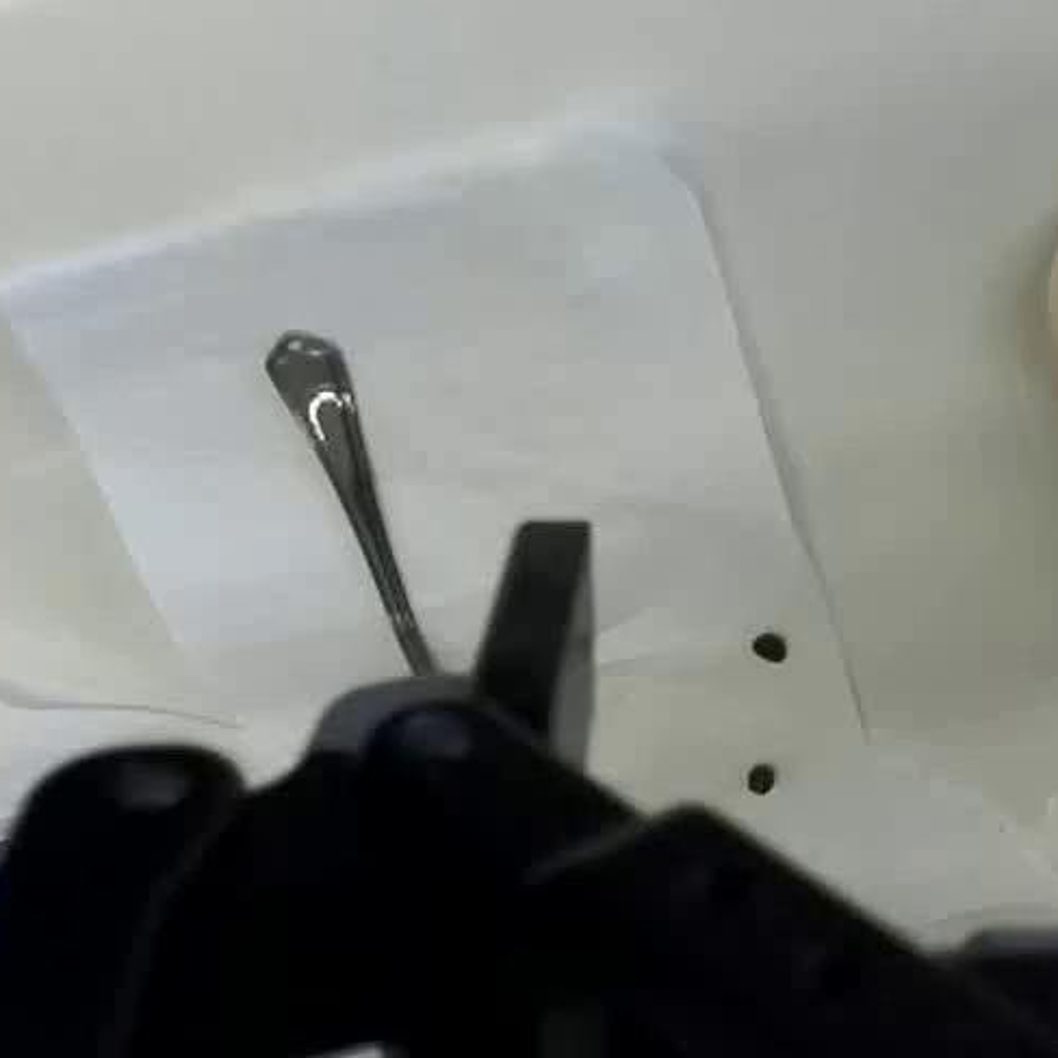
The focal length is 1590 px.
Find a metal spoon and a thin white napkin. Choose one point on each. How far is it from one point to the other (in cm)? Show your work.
Metal spoon: pixel (304, 365), depth ≈ 40.9 cm
Thin white napkin: pixel (506, 272), depth ≈ 39.5 cm
Offset in the image plane ≈ 5.8 cm
Depth offset = 40.9 - 39.5 = 1.4 cm
Total distance = √(offset in the image plane² + depth offset²) = √(5.8² + 1.4²) = 6.0 cm
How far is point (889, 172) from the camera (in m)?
0.380
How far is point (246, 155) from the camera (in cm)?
38.3
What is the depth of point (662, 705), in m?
0.462
